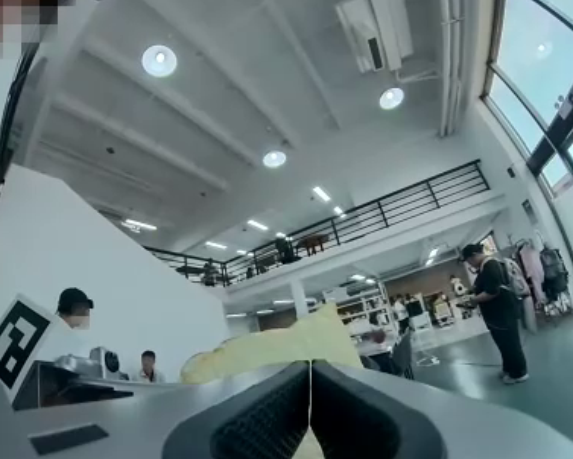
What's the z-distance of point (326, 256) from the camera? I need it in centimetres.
About 521.1 centimetres from the camera.
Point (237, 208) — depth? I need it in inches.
Maybe 277.9 inches.
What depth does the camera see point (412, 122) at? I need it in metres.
The camera is 4.977 metres from point (412, 122).
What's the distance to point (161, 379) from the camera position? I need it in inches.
Its depth is about 91.2 inches.
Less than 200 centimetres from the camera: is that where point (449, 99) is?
No
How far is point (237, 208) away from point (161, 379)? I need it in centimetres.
Straight line: 532.3 centimetres.
